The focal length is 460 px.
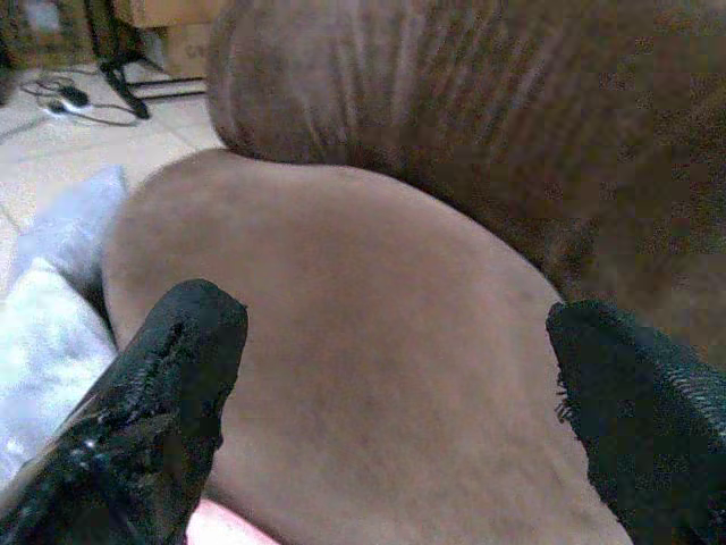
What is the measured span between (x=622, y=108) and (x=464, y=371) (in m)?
0.354

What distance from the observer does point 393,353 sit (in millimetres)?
432

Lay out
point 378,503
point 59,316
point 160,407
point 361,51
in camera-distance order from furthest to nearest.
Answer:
point 361,51 > point 59,316 > point 378,503 > point 160,407

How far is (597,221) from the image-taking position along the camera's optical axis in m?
0.536

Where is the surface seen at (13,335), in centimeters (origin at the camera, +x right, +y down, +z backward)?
(-31.7, 6.0, -41.5)

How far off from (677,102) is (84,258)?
2.261ft

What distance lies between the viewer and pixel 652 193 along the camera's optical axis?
0.478 metres

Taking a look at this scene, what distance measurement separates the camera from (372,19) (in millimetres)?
656

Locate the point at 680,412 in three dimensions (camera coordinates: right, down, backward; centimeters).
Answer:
(4.4, 2.0, -6.4)

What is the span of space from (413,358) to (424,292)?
0.093 m

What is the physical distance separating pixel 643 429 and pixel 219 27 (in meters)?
0.726

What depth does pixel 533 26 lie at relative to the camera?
592mm

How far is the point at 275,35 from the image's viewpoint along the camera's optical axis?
635mm

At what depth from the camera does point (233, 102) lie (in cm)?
66.5

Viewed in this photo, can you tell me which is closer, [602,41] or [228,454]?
[228,454]

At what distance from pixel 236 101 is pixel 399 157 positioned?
0.257m

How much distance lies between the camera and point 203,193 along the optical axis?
588mm

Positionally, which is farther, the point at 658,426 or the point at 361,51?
the point at 361,51

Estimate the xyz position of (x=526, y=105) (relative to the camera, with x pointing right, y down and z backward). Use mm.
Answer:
(209, -211, -595)

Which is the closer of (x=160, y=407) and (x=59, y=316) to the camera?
(x=160, y=407)

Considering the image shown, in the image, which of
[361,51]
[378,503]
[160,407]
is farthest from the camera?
[361,51]

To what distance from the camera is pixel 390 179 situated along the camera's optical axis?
73.8cm

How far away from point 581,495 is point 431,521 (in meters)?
0.141
